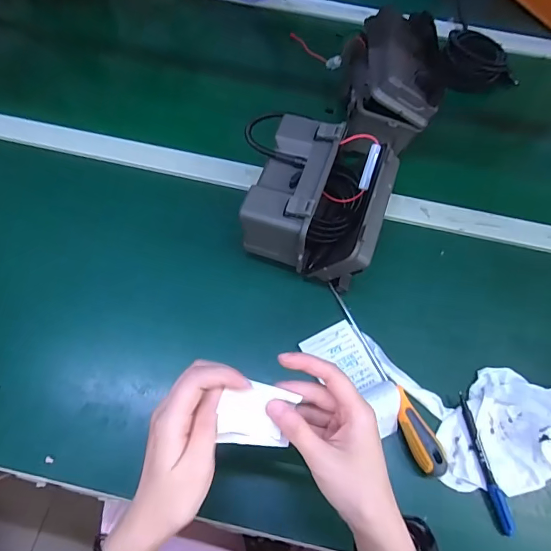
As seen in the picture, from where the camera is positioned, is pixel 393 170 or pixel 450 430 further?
pixel 393 170

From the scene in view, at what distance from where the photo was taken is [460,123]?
938 mm

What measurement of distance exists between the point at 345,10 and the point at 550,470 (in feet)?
2.666

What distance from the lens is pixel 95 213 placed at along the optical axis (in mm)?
547

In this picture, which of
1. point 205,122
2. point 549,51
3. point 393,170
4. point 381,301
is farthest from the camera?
point 205,122

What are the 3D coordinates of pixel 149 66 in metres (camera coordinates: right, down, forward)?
(-0.292, -0.483, 0.969)

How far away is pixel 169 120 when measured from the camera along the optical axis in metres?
1.047

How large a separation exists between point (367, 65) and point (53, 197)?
44.6 centimetres

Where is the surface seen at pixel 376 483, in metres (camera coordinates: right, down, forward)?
(0.074, 0.153, 0.307)

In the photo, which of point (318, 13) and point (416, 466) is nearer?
point (416, 466)

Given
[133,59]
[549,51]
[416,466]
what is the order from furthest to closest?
[133,59] → [549,51] → [416,466]

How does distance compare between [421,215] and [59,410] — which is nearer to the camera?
[59,410]

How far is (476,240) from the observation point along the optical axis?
0.566 metres

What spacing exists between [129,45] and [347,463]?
3.203 ft

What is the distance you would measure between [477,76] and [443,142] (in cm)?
24.7

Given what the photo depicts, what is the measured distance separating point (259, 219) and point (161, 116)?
0.724m

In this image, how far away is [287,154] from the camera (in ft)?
1.618

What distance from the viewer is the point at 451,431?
1.473ft

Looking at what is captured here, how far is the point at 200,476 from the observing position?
0.292 metres

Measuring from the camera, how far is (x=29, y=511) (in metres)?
0.996

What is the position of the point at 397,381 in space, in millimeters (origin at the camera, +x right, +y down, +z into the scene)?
(137, 119, 470)

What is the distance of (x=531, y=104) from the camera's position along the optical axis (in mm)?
841
